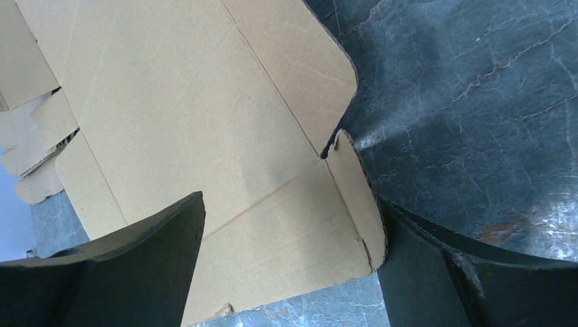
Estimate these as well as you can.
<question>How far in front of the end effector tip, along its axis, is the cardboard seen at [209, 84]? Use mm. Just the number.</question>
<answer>85</answer>
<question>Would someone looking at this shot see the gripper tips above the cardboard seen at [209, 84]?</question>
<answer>no</answer>
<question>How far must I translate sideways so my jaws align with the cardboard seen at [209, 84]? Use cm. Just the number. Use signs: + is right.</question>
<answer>-5.1</answer>
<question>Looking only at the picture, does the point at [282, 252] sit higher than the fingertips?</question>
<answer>no</answer>
